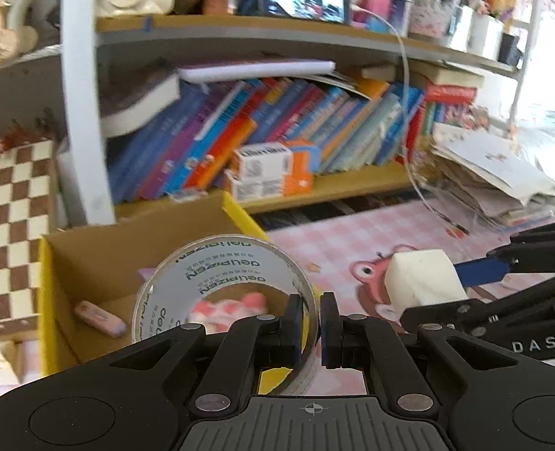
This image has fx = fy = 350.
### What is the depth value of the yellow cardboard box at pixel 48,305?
approx. 265 mm

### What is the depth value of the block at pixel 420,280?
approx. 207 mm

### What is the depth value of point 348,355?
approx. 96 mm

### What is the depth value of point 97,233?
approx. 360 mm

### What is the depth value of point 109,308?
approx. 401 mm

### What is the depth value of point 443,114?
approx. 779 mm

